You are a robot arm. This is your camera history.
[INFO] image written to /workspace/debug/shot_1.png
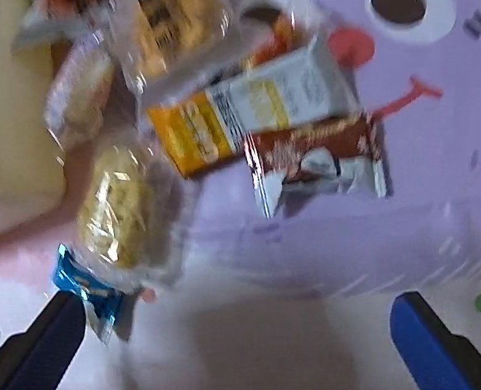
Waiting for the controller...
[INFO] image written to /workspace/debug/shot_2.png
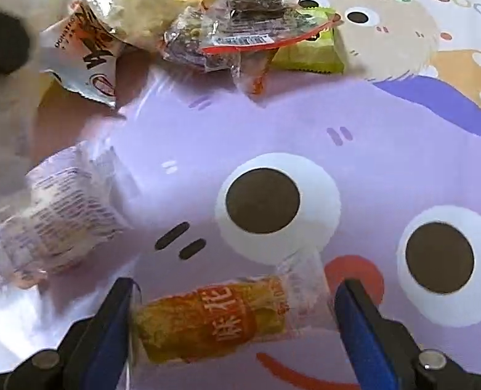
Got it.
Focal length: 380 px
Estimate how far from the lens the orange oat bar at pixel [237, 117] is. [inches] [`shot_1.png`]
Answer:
9.1
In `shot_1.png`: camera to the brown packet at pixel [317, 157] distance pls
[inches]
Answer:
8.8
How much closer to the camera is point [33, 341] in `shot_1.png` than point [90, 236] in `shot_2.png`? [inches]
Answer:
4.0
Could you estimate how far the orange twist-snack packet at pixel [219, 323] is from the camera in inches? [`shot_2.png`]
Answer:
4.2
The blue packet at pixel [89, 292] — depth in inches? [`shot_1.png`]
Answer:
10.3
